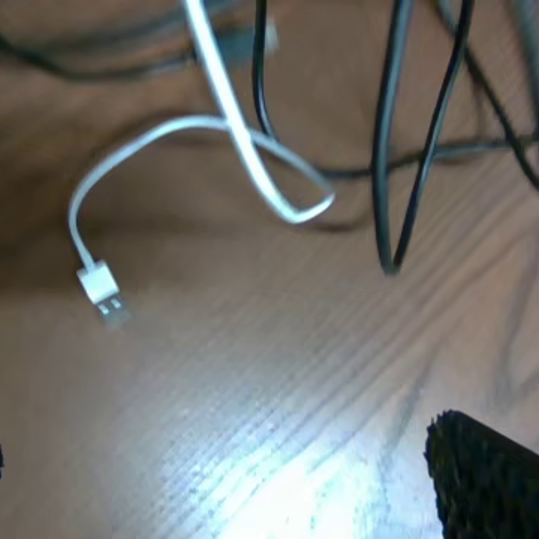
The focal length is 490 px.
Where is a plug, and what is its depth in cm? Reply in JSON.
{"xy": [96, 277], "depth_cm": 21.9}
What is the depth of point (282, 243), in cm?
23.9
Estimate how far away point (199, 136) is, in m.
0.236
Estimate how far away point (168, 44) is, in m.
0.236
